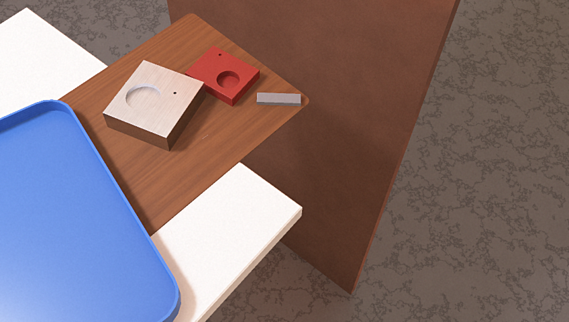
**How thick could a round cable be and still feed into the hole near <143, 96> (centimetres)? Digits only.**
4.7

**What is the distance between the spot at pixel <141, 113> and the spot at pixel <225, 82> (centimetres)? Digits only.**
13.2

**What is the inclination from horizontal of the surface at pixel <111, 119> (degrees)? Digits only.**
89

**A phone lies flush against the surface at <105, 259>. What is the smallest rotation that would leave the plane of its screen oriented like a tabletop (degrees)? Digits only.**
0

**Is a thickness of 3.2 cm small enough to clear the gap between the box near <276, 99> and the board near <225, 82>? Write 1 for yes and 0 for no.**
0

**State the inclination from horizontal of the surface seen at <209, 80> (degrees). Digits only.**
0

